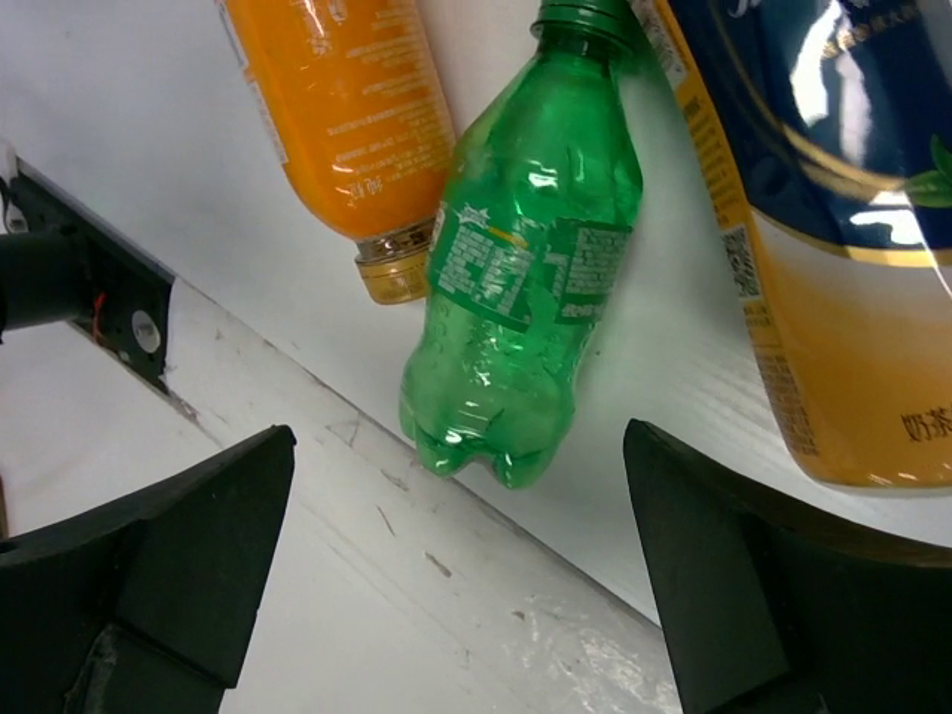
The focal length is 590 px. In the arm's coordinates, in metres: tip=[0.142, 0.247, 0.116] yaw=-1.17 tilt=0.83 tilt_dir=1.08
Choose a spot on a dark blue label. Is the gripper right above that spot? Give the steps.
Dark blue label: at (830, 92)
Where the gripper would land: (551, 387)
Error right in the image ≈ 0.070 m
Error up in the image ≈ 0.079 m
Image right, in the arm's axes = (cos(yaw), sin(yaw)) = (cos(-1.17), sin(-1.17)) = (0.390, -0.921)
Image up, in the arm's axes = (-sin(yaw), cos(yaw)) = (0.921, 0.390)
Move = error right × image right + error up × image up = 0.070 × (0.390, -0.921) + 0.079 × (0.921, 0.390) = (0.100, -0.034) m
Target = tip + move = (0.142, 0.247) + (0.100, -0.034) = (0.242, 0.213) m
Distance to move = √(0.100² + (-0.034)²) = 0.106 m
Lined up (within 0.02 m)? 0.106 ≥ 0.02, so no
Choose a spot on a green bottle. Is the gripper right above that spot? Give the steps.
Green bottle: at (543, 189)
Where the gripper would land: (551, 387)
Error right in the image ≈ 0.001 m
Error up in the image ≈ 0.061 m
Image right, in the arm's axes = (cos(yaw), sin(yaw)) = (cos(-1.17), sin(-1.17)) = (0.390, -0.921)
Image up, in the arm's axes = (-sin(yaw), cos(yaw)) = (0.921, 0.390)
Move = error right × image right + error up × image up = 0.001 × (0.390, -0.921) + 0.061 × (0.921, 0.390) = (0.057, 0.023) m
Target = tip + move = (0.142, 0.247) + (0.057, 0.023) = (0.199, 0.270) m
Distance to move = √(0.057² + 0.023²) = 0.061 m
Lined up (within 0.02 m)? 0.061 ≥ 0.02, so no
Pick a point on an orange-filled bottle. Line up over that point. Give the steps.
Orange-filled bottle: at (342, 78)
Where the gripper would land: (551, 387)
Error right in the image ≈ -0.063 m
Error up in the image ≈ 0.096 m
Image right, in the arm's axes = (cos(yaw), sin(yaw)) = (cos(-1.17), sin(-1.17)) = (0.390, -0.921)
Image up, in the arm's axes = (-sin(yaw), cos(yaw)) = (0.921, 0.390)
Move = error right × image right + error up × image up = -0.063 × (0.390, -0.921) + 0.096 × (0.921, 0.390) = (0.064, 0.095) m
Target = tip + move = (0.142, 0.247) + (0.064, 0.095) = (0.206, 0.342) m
Distance to move = √(0.064² + 0.095²) = 0.115 m
Lined up to begin with (within 0.02 m)? 0.115 ≥ 0.02, so no
